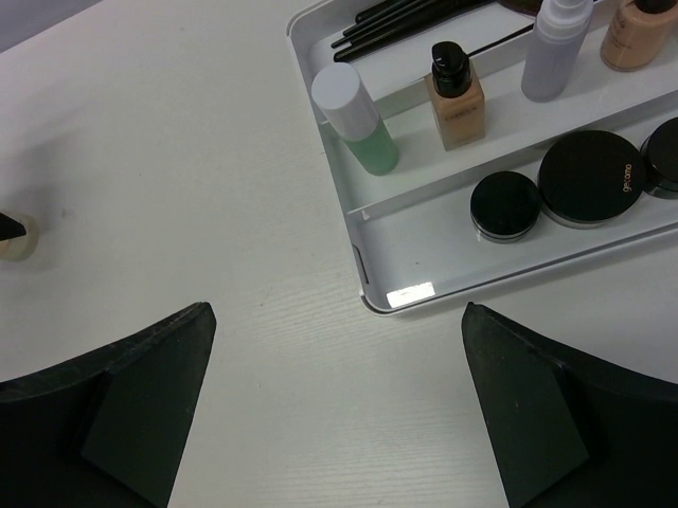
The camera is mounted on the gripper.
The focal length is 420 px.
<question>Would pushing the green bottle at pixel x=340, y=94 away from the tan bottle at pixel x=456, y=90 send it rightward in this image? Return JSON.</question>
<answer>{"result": "no"}</answer>
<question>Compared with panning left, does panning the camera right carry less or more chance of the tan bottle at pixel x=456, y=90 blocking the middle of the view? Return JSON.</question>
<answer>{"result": "more"}</answer>
